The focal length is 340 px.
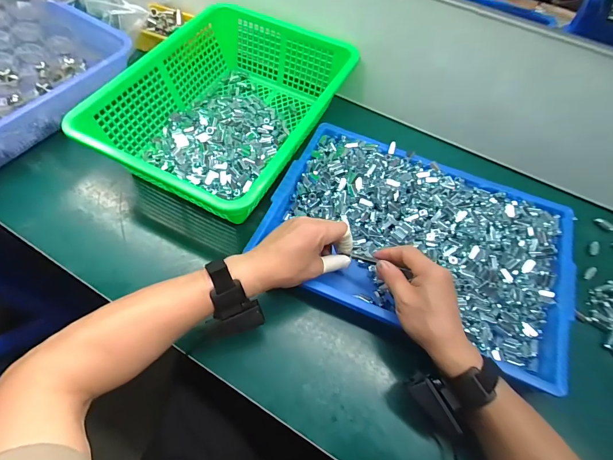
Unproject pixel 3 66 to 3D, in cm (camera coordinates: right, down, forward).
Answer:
(-51.6, -27.8, 58.1)

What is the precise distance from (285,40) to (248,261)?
1.509 feet

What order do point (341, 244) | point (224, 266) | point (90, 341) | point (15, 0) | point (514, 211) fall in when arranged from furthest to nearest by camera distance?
point (15, 0)
point (514, 211)
point (341, 244)
point (224, 266)
point (90, 341)

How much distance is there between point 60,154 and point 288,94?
431 millimetres

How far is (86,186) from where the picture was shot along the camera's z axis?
572mm

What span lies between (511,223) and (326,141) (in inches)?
12.40

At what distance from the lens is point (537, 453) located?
1.098 ft

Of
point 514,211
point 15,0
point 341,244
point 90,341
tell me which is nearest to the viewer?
point 90,341

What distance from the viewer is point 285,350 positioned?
455mm

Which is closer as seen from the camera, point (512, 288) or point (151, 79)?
point (512, 288)

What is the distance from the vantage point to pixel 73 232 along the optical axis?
0.525 meters

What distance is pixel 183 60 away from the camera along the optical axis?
24.18 inches

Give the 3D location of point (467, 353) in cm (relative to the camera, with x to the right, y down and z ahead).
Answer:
(17.2, 13.2, 36.6)

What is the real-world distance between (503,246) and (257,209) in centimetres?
37.0

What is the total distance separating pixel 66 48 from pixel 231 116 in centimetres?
34.5

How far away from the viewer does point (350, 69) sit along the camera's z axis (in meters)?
0.563

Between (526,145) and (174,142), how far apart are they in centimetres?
70.1

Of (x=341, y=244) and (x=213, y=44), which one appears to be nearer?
(x=341, y=244)

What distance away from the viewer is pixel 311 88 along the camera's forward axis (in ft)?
2.215

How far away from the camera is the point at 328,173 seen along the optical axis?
0.546 meters

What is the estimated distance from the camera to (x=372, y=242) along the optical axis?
1.698 ft

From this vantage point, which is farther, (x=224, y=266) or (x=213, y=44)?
(x=213, y=44)

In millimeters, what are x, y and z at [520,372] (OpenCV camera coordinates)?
(265, 176, 424)
